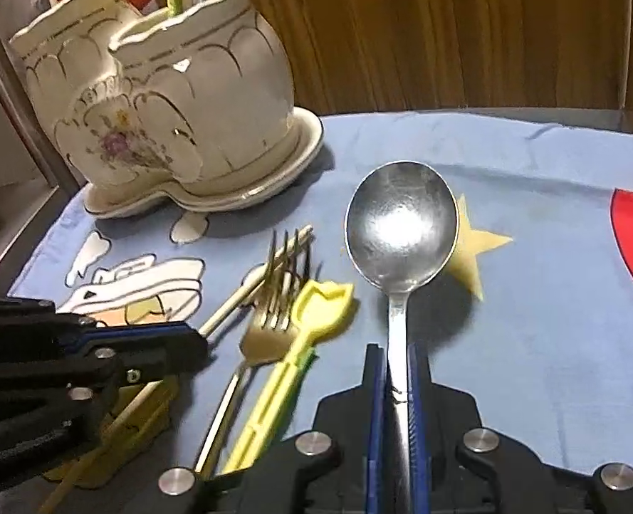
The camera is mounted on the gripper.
Out of the steel spoon at x=400, y=227 and the surface at x=139, y=218, which one is the farther away? surface at x=139, y=218
Compute the depth of the surface at x=398, y=396 in camera coordinates. (in millimeters) Digits only. 117
Is it the surface at x=359, y=223 or the surface at x=568, y=379 that's farther from the camera? surface at x=359, y=223
